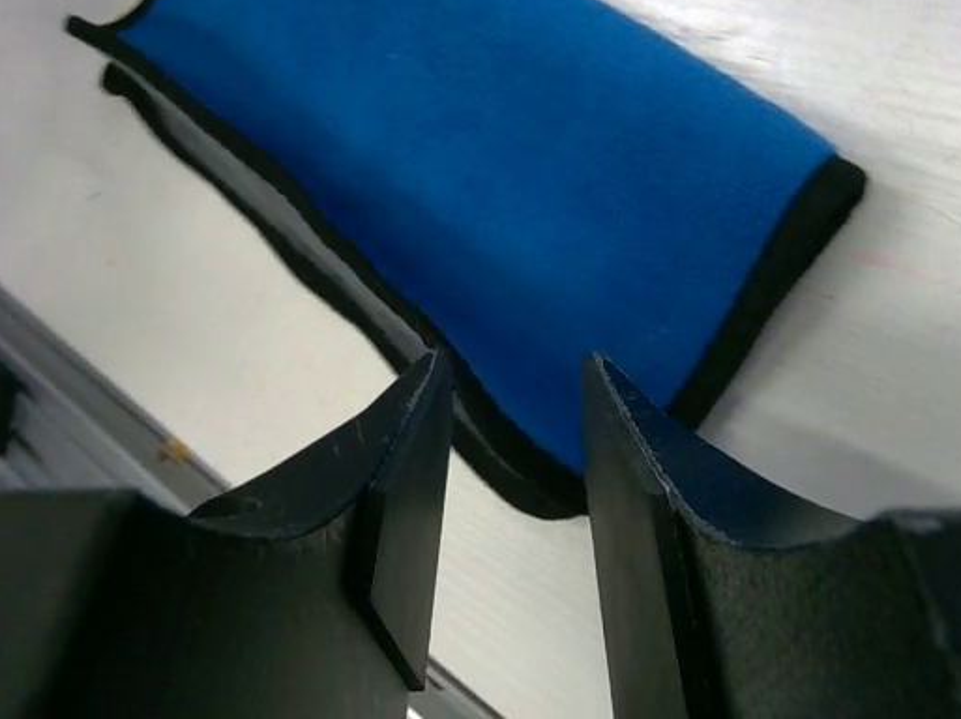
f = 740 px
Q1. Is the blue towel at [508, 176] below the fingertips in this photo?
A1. No.

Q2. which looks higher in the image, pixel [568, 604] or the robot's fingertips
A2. The robot's fingertips are higher in the image.

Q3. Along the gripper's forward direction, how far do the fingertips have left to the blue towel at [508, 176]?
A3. Looks like 86 mm.

